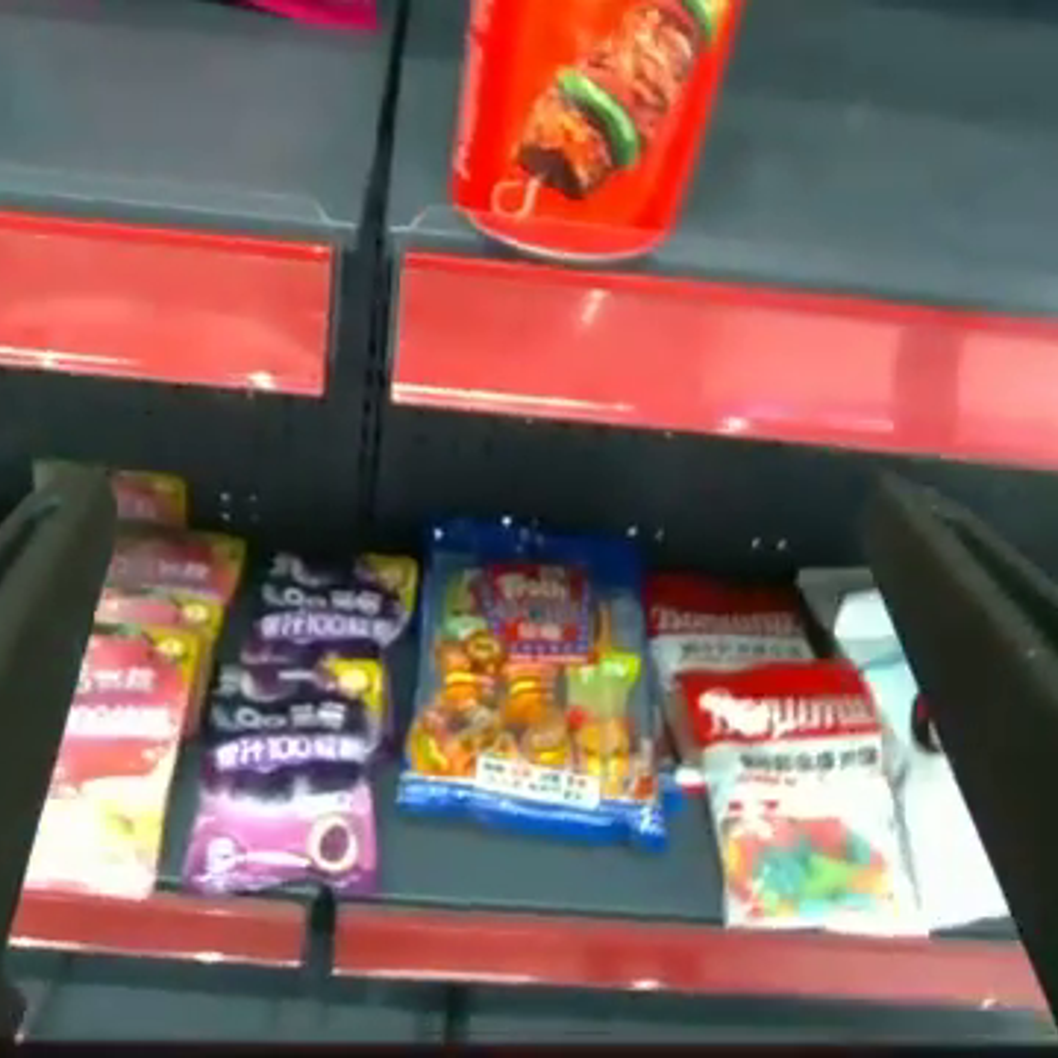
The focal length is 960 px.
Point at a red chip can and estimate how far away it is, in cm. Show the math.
Position in the image: (589, 72)
Edge pixels: (459, 107), (701, 136)
Span in pixels = √((701 - 459)² + (136 - 107)²) = 244 px
Actual span ≈ 6.2 cm
Depth = focal length × actual span / span in pixels = 960 × 6.2 / 244 = 24.4 cm
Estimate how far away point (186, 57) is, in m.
0.337
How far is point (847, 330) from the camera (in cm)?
25.3
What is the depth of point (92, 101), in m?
0.295
